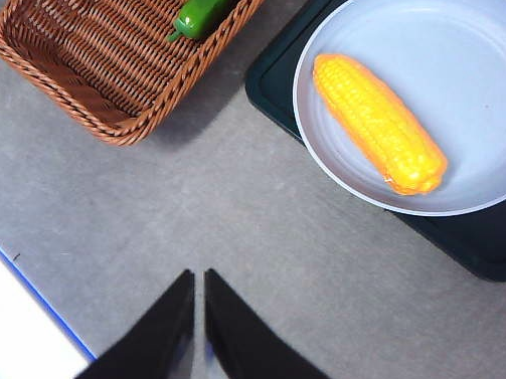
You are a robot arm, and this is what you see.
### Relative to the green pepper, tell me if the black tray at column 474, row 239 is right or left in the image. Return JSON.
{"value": "right"}

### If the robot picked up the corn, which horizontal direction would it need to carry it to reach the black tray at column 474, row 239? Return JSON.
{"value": "right"}

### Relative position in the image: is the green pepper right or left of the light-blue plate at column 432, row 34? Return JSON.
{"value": "left"}

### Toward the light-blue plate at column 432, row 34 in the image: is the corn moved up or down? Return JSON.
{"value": "up"}

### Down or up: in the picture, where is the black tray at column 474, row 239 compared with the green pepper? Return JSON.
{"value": "down"}

